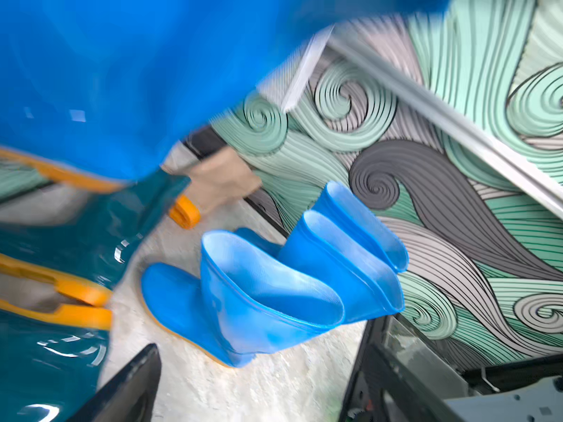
[request] Please tell me the depth of the surface at (301, 374) as seen from the camera. Tell me briefly.
[reply] Roughly 18.4 inches.
[request] Does the camera see the surface at (470, 193) at a greater distance than the surface at (437, 36)? Yes or no?
[reply] yes
[request] From this vantage point, how far off is the surface at (365, 315)? Tell me briefly.
[reply] 13.3 inches or so.
[request] So how far away from us is the surface at (328, 121) in this picture? Tell me briefly.
[reply] Depth: 21.4 inches.
